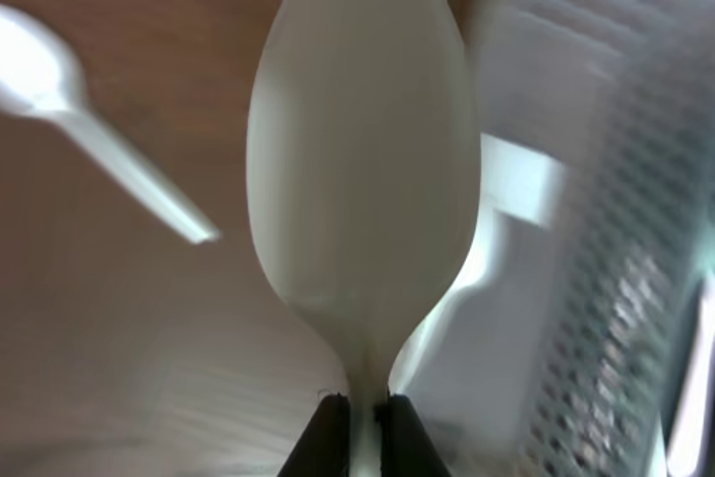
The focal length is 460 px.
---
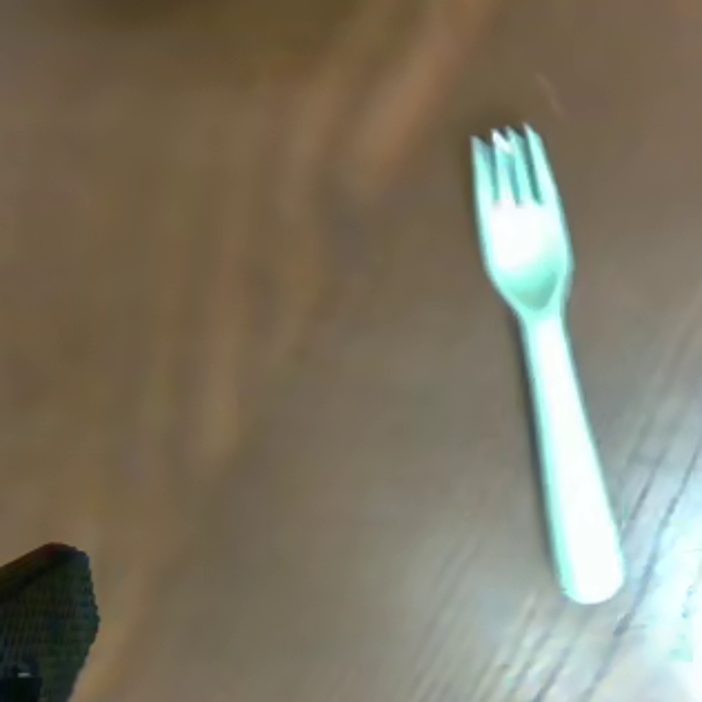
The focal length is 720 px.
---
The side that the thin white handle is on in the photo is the right.
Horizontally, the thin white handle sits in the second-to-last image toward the left.
